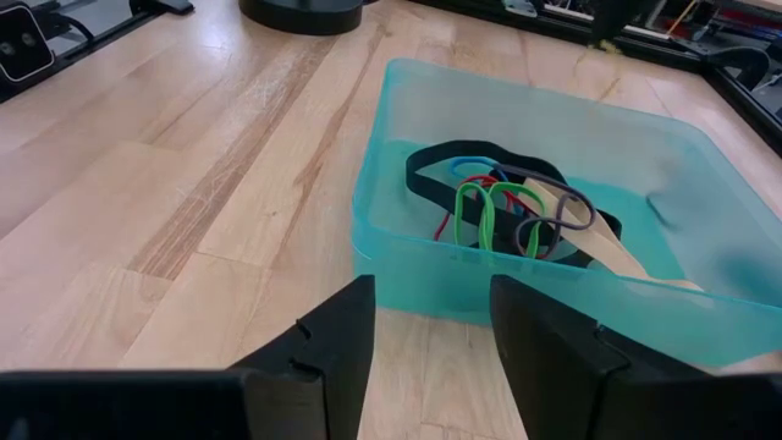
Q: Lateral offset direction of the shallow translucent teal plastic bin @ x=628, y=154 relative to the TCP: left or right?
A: Right.
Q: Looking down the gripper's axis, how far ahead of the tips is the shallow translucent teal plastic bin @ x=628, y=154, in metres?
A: 0.236 metres.
